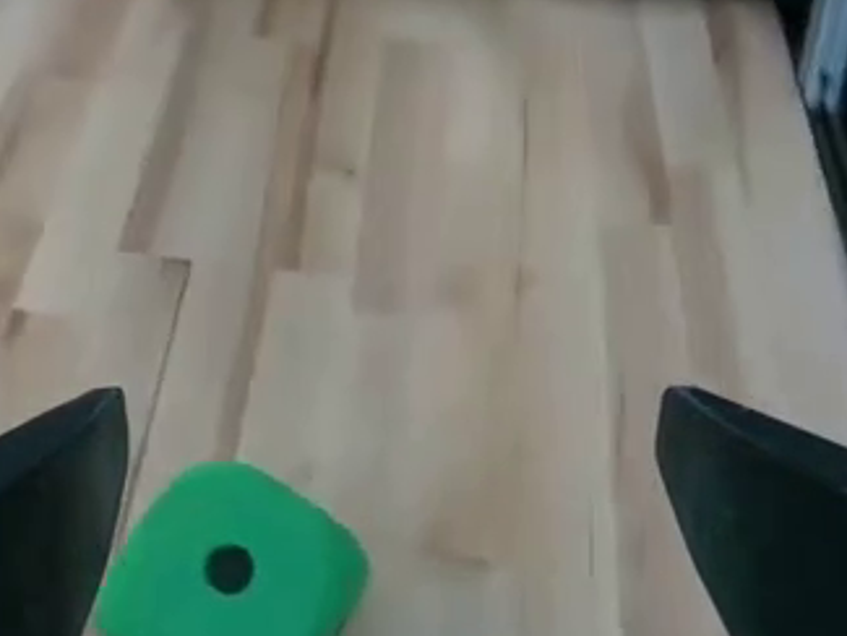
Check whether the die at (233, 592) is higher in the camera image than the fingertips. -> No.
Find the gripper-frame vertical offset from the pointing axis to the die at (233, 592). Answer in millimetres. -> 146 millimetres down.
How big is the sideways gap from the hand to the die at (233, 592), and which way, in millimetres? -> 41 millimetres left.
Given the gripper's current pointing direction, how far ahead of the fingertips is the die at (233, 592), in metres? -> About 0.136 metres.
